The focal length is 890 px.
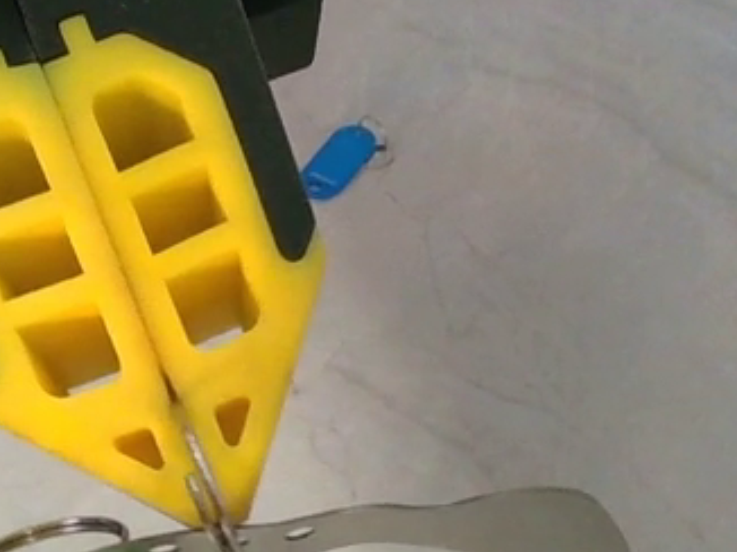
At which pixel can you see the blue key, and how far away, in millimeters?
(347, 159), 425 millimeters

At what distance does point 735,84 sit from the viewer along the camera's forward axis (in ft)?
1.523

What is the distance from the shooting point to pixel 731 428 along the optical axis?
339 mm

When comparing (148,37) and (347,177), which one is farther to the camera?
(347,177)

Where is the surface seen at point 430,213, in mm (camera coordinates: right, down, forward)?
(27, -28, 411)

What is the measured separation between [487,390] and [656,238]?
108 millimetres

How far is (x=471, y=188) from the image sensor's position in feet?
1.379

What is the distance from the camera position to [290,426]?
0.338m

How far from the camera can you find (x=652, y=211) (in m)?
0.410

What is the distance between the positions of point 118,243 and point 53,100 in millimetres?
19

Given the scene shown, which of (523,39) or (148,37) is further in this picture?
(523,39)

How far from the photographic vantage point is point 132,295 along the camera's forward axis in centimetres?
10.6

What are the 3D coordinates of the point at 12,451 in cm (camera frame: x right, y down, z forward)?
(-13.8, 6.8, 32.8)

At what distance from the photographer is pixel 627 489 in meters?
0.323

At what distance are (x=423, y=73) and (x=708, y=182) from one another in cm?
14.7

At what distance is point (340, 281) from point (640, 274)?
12.3 cm

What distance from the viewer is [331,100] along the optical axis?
0.463 m

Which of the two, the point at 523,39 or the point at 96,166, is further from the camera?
the point at 523,39
